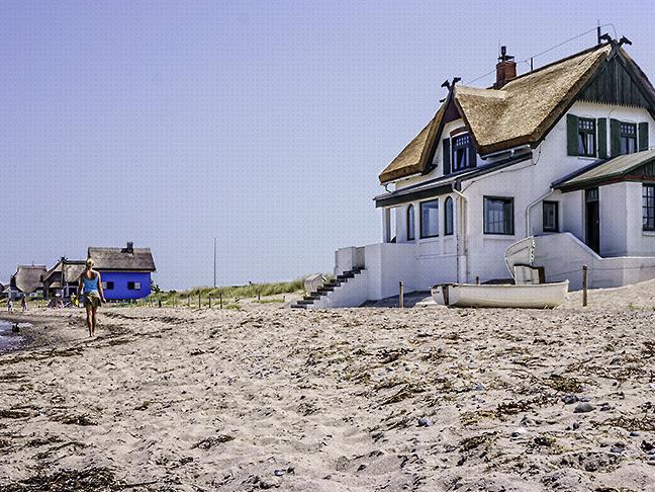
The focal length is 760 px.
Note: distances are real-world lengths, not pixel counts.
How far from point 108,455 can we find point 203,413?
4.77 ft

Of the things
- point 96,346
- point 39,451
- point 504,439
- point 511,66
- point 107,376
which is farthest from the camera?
point 511,66

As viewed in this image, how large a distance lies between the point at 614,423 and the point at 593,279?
1855cm

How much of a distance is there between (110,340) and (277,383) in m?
11.5

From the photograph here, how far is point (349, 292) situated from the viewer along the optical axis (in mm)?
26999

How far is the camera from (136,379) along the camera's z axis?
1065cm

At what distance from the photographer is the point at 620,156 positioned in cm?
2742

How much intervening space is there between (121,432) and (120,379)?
12.4ft

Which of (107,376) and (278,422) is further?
(107,376)

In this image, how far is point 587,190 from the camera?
2551 centimetres

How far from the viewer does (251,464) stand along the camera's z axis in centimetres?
572

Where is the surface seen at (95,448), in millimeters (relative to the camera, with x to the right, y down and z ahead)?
(-2029, 1770, 6688)

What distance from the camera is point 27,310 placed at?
63500 mm

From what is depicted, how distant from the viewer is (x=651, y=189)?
24410mm

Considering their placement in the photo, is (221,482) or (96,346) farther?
(96,346)

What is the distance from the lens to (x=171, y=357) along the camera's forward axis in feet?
42.1

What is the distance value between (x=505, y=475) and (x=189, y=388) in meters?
5.52

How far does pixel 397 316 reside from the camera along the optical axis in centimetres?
1622

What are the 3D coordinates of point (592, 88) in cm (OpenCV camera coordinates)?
(939, -557, 2689)

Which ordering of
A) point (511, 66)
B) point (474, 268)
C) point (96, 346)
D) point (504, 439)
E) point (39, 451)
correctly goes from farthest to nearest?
point (511, 66) > point (474, 268) > point (96, 346) > point (39, 451) > point (504, 439)

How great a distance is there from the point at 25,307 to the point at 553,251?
187ft

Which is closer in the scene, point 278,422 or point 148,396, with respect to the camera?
point 278,422

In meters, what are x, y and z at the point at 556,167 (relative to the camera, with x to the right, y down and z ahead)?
(7.90, -2.71, 26.31)
